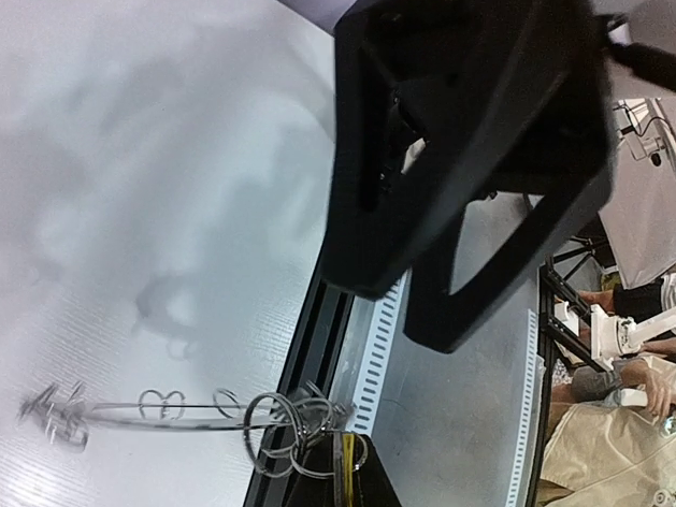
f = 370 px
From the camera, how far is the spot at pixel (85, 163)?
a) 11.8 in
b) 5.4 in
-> a
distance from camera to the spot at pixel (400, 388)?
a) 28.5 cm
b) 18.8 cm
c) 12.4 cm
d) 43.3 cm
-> d
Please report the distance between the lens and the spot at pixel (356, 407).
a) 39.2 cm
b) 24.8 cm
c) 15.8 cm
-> a
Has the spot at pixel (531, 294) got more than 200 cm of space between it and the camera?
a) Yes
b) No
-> b
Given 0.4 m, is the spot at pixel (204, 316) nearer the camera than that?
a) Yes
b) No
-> a
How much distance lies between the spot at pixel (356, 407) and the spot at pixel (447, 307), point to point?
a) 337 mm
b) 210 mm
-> a
